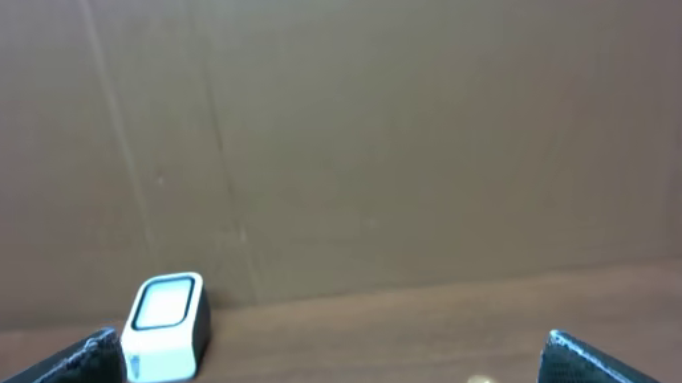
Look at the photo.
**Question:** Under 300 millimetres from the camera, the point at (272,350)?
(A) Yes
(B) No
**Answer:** B

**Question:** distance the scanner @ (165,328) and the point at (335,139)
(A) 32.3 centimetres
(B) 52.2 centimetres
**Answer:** A

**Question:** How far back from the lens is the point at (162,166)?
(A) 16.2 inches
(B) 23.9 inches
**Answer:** B

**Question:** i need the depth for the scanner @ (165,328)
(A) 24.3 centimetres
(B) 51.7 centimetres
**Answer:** B

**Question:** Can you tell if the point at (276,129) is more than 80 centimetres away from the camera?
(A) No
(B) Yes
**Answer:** A

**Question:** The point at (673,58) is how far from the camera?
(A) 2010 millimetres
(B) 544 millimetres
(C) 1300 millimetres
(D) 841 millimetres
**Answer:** B

